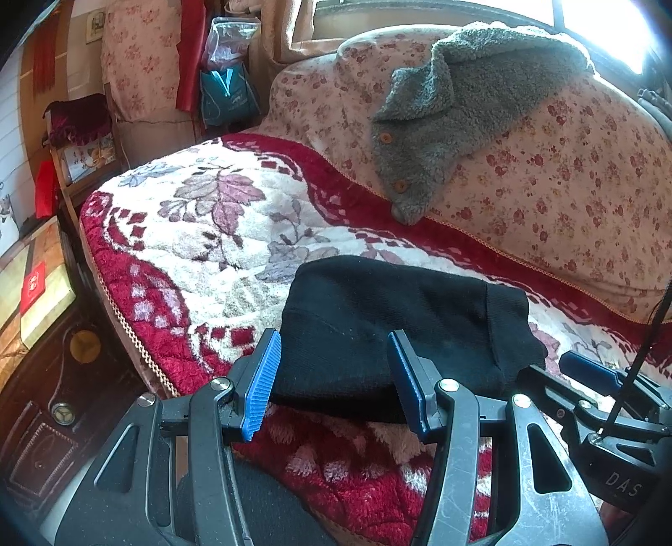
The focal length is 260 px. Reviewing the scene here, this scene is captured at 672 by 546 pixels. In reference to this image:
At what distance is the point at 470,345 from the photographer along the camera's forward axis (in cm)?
19.5

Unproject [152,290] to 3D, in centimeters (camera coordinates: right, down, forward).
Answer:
(-23.5, 2.0, 27.7)

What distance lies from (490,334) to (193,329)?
323 millimetres

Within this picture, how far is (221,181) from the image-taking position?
1.303 ft

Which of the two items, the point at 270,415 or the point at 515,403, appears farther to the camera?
the point at 270,415

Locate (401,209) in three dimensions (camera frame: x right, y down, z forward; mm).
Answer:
(135, -127, 485)

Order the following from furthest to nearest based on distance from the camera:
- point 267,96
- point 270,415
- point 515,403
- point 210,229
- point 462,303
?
point 267,96 → point 210,229 → point 462,303 → point 270,415 → point 515,403

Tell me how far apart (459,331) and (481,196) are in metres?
0.37

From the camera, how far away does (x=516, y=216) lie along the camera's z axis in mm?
412

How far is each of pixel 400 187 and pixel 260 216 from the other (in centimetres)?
28.6

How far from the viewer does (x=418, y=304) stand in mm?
227

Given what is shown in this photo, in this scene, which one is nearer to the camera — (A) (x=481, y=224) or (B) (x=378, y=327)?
(B) (x=378, y=327)

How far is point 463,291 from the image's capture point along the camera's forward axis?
0.732ft

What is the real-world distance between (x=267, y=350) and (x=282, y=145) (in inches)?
21.93

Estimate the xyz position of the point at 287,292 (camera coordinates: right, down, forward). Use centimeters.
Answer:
(-5.7, 2.3, 32.1)

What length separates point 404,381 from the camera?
0.294 feet

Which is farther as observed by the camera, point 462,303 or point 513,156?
point 513,156

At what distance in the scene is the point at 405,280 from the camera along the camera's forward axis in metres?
0.24

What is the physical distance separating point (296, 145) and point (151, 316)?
47.6 centimetres

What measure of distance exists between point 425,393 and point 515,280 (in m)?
0.42

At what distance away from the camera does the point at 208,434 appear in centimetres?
5.4

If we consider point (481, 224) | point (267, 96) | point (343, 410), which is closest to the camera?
point (343, 410)

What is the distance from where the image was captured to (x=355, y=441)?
0.18 meters
